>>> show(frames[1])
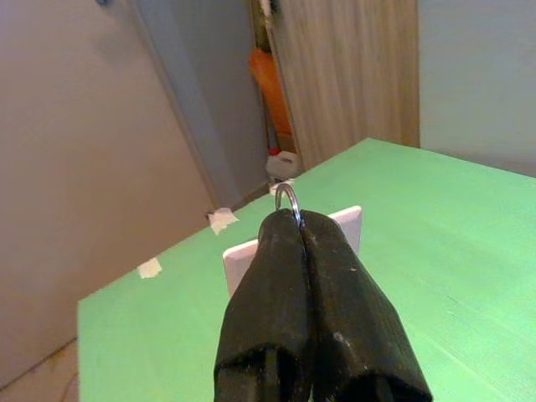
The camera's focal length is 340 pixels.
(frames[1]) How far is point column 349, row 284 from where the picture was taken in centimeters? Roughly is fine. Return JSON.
{"estimate_cm": 6}
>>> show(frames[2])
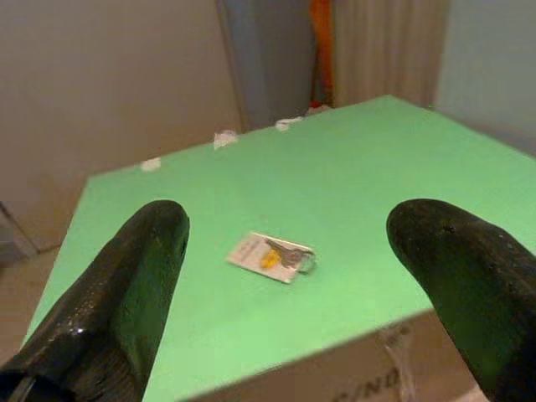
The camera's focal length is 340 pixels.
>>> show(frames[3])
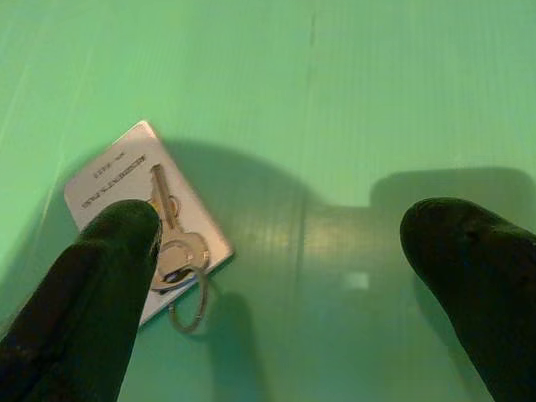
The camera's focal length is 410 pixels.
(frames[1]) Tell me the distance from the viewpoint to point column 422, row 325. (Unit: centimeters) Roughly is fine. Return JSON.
{"estimate_cm": 33}
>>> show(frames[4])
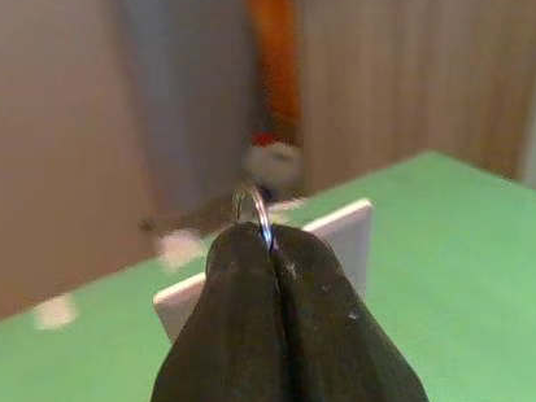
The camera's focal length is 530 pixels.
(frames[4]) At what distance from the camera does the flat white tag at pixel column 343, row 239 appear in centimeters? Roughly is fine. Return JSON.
{"estimate_cm": 13}
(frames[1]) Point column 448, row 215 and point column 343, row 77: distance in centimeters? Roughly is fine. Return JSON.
{"estimate_cm": 49}
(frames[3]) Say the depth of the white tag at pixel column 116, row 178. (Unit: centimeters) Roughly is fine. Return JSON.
{"estimate_cm": 17}
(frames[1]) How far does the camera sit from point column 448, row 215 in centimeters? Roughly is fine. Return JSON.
{"estimate_cm": 44}
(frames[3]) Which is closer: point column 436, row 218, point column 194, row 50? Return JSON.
{"estimate": "point column 436, row 218"}
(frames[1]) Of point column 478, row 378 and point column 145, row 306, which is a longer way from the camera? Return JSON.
{"estimate": "point column 145, row 306"}
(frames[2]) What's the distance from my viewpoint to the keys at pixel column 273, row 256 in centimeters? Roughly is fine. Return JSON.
{"estimate_cm": 36}
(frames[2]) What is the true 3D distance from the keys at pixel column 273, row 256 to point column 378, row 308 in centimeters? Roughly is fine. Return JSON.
{"estimate_cm": 12}
